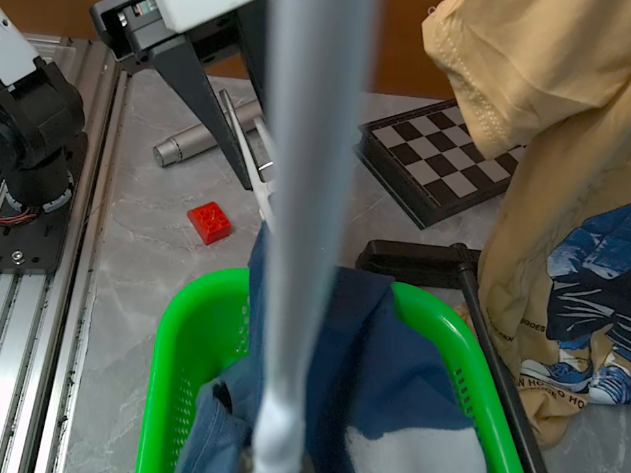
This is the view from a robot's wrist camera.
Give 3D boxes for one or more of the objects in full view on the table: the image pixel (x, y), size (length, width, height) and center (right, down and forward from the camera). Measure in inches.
- red toy block: [209, 221]; [1.7, 1.3, 0.7]; [-4.8, -0.5, 20.6] in

